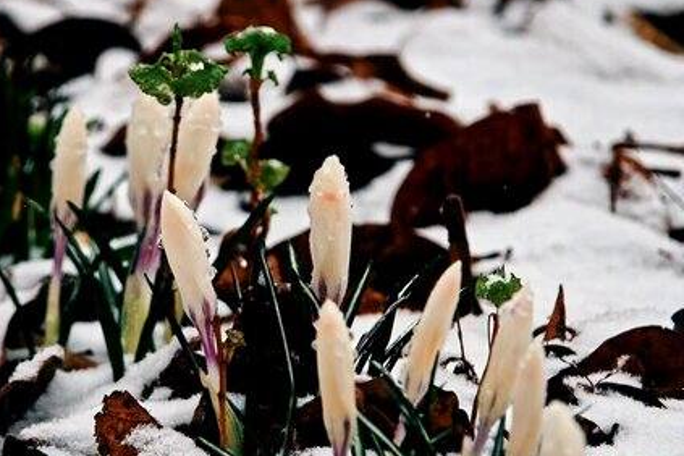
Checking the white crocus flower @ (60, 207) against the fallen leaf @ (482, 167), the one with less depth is the white crocus flower.
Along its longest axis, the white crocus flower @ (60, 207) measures 0.07 m.
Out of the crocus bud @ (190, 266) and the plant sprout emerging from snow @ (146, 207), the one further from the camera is the plant sprout emerging from snow.
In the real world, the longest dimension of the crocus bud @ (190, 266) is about 0.04 m.
